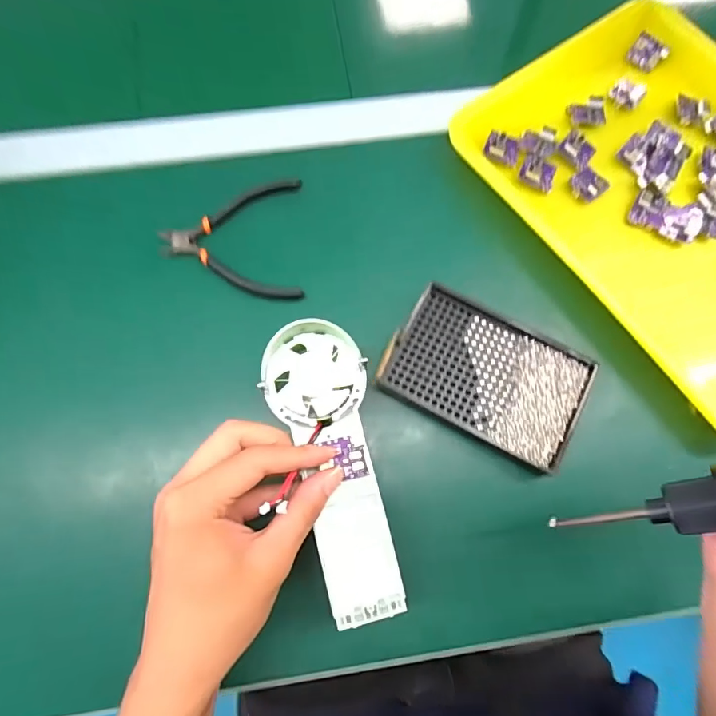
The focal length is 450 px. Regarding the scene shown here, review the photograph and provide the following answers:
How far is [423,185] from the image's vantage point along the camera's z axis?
0.371 metres

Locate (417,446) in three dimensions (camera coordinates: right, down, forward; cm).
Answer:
(4.3, 6.4, 33.0)

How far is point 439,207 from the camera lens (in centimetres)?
37.0

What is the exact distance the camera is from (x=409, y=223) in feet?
1.229

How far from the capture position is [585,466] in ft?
1.078

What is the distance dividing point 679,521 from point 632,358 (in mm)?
178

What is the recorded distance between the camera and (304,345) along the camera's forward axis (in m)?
0.278

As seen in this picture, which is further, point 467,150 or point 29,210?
point 29,210

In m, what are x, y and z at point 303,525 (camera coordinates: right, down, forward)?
(-0.030, 0.091, 0.247)

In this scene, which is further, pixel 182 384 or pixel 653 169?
pixel 182 384

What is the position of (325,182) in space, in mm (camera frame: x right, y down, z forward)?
(-27, -145, 375)

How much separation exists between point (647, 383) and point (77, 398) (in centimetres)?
56.4

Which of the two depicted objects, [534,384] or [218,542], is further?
[534,384]

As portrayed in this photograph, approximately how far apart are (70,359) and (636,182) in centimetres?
57.6

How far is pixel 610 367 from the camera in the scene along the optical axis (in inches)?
13.61

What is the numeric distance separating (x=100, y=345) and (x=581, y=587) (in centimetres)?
52.8

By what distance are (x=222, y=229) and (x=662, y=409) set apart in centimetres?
36.1

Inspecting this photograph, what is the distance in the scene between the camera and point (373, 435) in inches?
13.21

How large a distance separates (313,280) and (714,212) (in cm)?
32.5

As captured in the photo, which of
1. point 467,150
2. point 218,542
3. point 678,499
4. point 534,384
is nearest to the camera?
point 678,499

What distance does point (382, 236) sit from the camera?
0.376 m

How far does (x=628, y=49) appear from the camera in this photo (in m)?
0.411

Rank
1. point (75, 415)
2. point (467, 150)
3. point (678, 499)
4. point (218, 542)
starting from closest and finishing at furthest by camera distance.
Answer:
point (678, 499)
point (218, 542)
point (467, 150)
point (75, 415)
